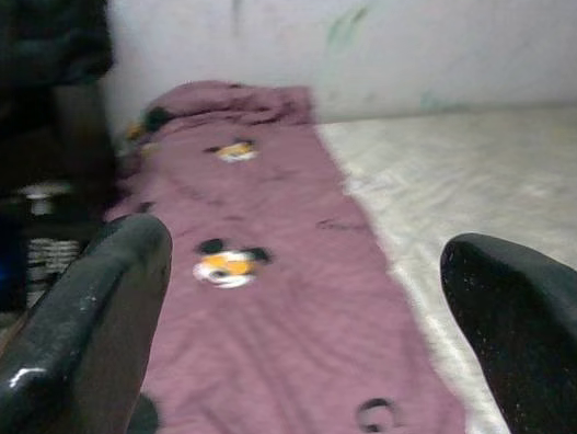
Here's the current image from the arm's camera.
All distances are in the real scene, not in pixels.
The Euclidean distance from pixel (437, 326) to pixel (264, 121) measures 0.805 metres.
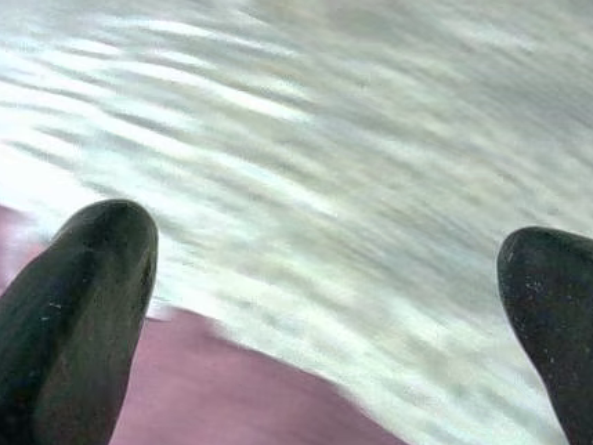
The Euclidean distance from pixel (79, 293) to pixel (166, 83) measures 0.391 metres.
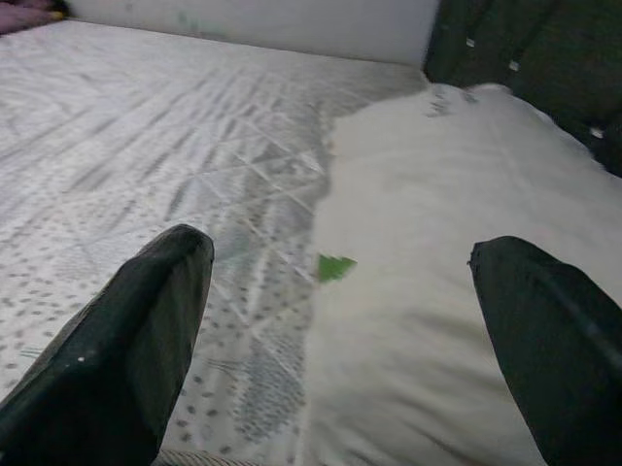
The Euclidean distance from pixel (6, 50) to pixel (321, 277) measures 1.171 metres.
